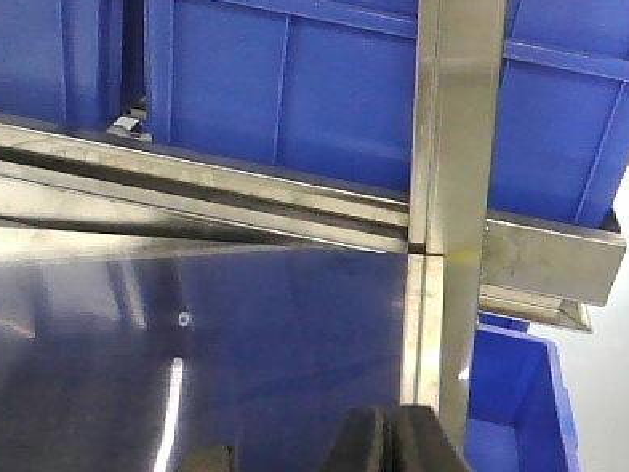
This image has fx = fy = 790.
The point at (277, 224) and the blue bin located at (522, 421) are 75.9 cm apart.
With the point at (132, 338) set to zero depth, the blue bin located at (522, 421) sits at 72.7 cm.
Of the point at (522, 389) and the point at (149, 24), the camera is closer to the point at (149, 24).
From the lens, the point at (180, 26) is about 71.0 cm away.
From the viewpoint of this photo, the point at (277, 224) is 71.2 cm away.
Relative to the camera, the point at (240, 368) sits at a depth of 54.2 cm.
